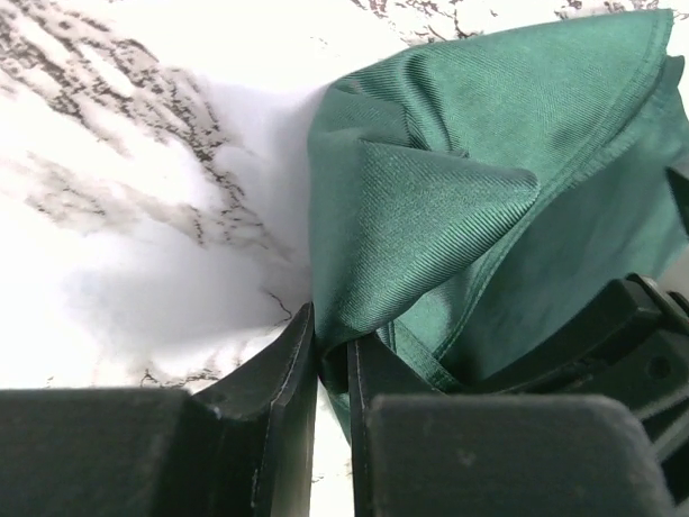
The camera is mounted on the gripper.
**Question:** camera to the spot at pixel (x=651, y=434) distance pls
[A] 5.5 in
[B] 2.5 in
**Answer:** A

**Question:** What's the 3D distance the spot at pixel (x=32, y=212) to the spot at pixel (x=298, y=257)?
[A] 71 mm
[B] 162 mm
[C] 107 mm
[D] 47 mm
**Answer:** A

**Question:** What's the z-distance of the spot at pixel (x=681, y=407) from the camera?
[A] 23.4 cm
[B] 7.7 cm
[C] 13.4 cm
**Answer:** C

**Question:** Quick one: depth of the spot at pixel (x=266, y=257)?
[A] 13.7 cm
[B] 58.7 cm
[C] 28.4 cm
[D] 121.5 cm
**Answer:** A

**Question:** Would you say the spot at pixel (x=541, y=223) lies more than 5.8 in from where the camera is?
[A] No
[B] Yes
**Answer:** B

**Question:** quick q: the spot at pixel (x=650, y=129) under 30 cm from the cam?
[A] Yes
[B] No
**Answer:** A

